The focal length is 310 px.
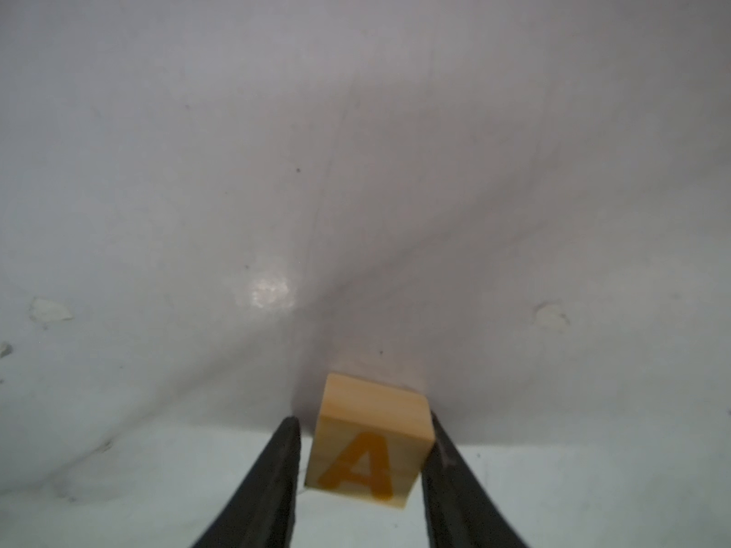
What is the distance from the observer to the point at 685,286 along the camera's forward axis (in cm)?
7.5

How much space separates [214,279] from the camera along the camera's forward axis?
80mm

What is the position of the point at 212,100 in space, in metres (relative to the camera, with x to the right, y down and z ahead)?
(-0.032, -0.034, 0.062)

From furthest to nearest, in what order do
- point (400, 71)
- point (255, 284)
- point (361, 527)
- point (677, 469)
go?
point (361, 527), point (677, 469), point (255, 284), point (400, 71)

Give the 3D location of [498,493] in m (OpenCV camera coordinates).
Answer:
(0.045, 0.070, 0.109)

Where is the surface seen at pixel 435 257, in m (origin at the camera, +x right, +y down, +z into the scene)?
(0.017, -0.004, 0.074)

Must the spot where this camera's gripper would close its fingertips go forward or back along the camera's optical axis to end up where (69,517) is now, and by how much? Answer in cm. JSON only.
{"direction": "forward", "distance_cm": 3.2}

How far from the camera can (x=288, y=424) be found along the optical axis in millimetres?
90

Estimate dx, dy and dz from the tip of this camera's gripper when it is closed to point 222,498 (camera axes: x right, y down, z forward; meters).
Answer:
(-0.050, 0.033, 0.022)

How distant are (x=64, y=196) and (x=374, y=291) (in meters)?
0.079

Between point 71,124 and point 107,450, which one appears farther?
point 107,450

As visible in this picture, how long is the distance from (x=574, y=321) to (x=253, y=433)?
10.1 centimetres

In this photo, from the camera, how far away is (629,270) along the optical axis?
0.074 metres

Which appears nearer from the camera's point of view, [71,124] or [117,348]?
[71,124]

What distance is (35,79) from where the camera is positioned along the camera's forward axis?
0.061 m

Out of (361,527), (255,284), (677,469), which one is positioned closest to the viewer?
(255,284)

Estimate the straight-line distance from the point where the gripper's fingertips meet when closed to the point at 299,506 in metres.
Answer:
0.046

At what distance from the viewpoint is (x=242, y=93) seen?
61 millimetres

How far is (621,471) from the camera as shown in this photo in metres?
0.102

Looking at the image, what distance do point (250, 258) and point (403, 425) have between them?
0.057m

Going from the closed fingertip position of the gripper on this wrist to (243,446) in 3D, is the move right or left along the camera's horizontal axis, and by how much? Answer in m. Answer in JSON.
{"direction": "left", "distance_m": 0.038}

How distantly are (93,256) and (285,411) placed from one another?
0.067m

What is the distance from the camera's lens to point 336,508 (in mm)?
117

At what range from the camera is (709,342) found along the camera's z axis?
0.081 m

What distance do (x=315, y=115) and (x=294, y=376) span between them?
0.067m

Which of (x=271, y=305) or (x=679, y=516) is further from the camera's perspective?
(x=679, y=516)

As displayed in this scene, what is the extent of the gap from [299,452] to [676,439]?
11.2 cm
